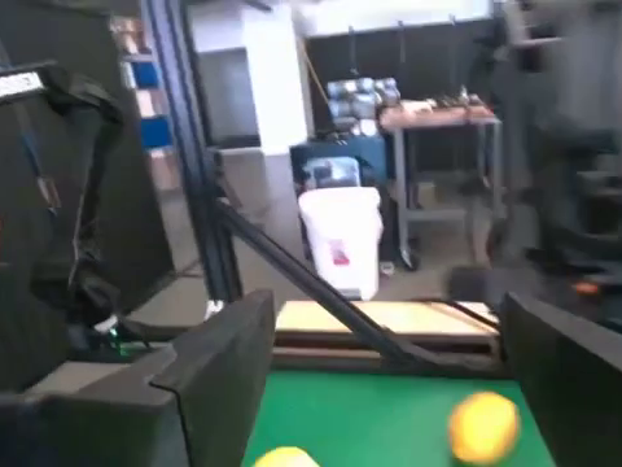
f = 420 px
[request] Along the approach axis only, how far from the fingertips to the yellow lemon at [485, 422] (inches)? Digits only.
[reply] 8.0
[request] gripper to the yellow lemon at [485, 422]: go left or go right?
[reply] right
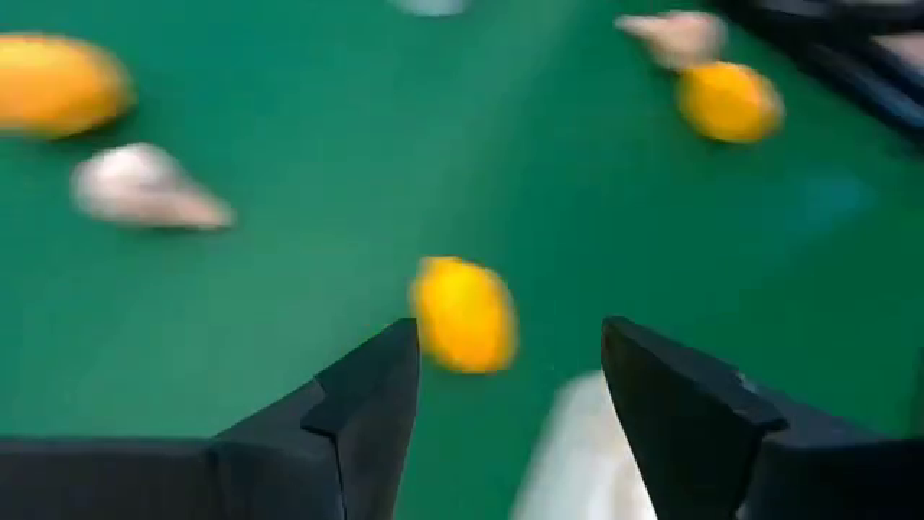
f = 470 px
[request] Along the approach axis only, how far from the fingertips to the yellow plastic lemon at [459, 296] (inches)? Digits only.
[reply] 5.5
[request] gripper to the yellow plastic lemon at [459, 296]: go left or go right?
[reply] left
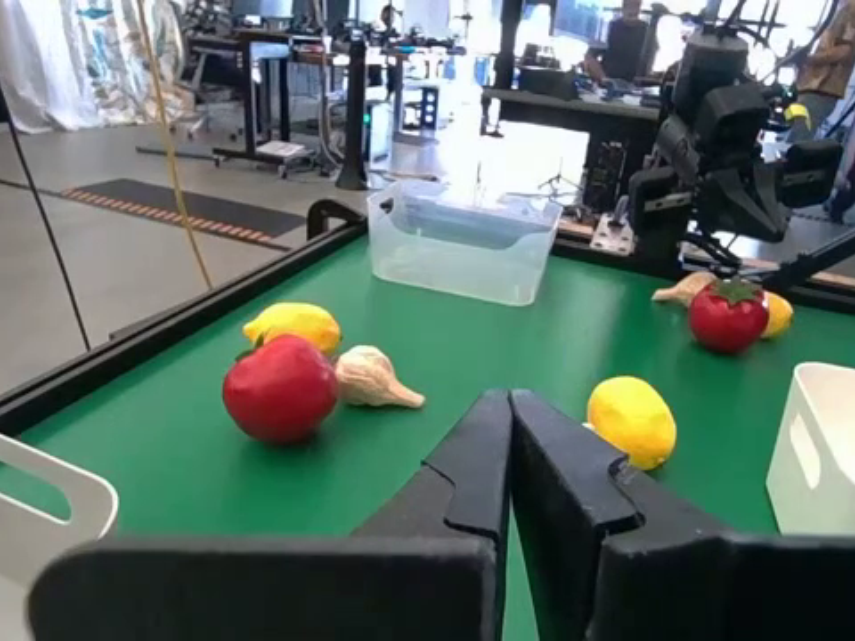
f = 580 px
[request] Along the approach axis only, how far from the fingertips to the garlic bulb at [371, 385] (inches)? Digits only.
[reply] 10.3
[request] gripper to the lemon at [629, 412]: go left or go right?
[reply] right
